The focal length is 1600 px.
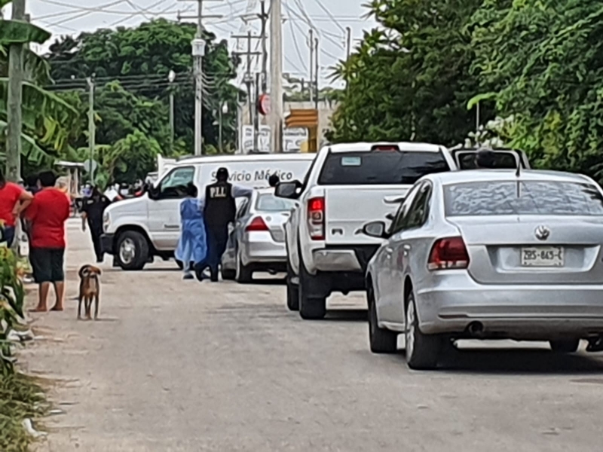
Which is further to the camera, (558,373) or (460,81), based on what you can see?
(460,81)

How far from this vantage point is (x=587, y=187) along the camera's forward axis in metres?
13.5

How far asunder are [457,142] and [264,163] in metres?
10.2

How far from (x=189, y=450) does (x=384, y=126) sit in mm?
31602

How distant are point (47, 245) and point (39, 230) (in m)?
0.22

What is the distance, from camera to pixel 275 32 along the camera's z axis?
41250 mm

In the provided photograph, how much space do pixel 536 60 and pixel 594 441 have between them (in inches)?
624

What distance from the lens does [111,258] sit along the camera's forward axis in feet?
122

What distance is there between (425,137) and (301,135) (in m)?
20.3

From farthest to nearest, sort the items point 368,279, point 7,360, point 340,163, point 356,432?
1. point 340,163
2. point 368,279
3. point 7,360
4. point 356,432

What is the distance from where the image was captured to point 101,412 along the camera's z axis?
11.2 metres

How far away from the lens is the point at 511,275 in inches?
494

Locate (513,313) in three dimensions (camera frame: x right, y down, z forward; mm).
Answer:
(1663, 682, 12516)

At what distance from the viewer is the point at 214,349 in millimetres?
15531

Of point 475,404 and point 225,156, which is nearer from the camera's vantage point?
point 475,404

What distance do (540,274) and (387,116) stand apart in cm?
2815

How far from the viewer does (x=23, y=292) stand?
13.6 m

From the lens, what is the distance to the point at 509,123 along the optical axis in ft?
97.0

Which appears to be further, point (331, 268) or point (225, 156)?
point (225, 156)

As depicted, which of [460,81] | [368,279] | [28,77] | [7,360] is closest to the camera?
[7,360]

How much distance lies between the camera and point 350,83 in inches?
1681

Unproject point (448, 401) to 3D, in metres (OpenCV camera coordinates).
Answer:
(1.05, 1.25, 11.40)

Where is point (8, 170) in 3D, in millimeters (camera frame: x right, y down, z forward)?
(-4620, -874, 25188)
